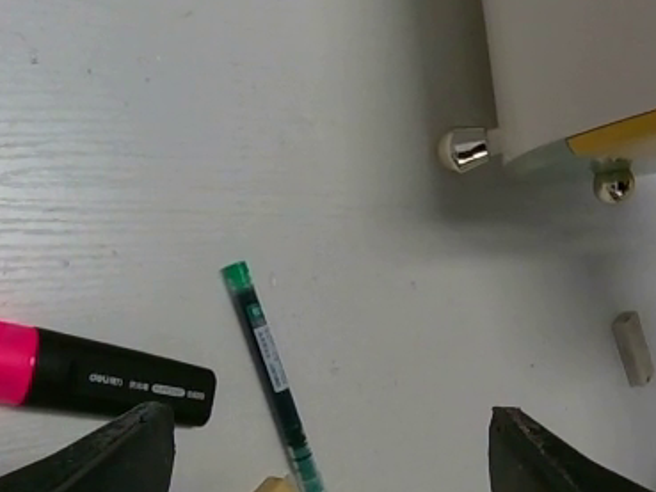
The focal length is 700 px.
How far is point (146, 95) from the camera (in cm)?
27.8
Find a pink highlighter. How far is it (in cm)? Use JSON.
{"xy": [64, 377], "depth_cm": 24.0}
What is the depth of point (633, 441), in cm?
52.5
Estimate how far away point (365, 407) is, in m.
0.350
